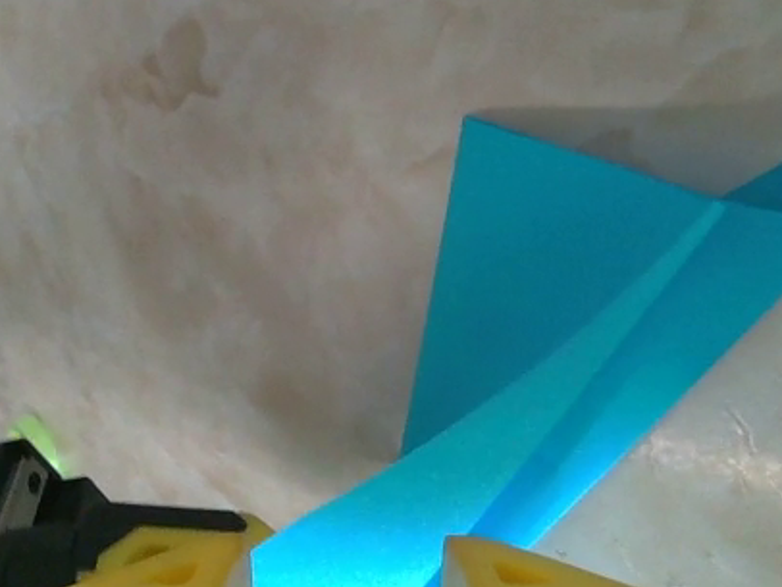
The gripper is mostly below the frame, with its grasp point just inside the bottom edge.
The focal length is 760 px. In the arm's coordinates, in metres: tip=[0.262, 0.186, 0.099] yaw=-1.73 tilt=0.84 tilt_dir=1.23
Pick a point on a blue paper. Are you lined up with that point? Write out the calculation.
Blue paper: at (598, 283)
Where the gripper would land if lowered straight down: (668, 372)
Offset right in the image: about -0.018 m
Offset up in the image: about 0.014 m
Image right, in the arm's axes = (cos(yaw), sin(yaw)) = (cos(-1.73), sin(-1.73)) = (-0.159, -0.987)
Image up, in the arm's axes = (-sin(yaw), cos(yaw)) = (0.987, -0.159)
Move = offset right * image right + offset up * image up = -0.018 * (-0.159, -0.987) + 0.014 * (0.987, -0.159) = (0.017, 0.016) m
Target = tip + move = (0.262, 0.186) + (0.017, 0.016) = (0.279, 0.202) m
Length of the move = sqrt(0.017^2 + 0.016^2) = 0.023 m
Lined up (within 0.02 m)? 0.023 >= 0.02, so no
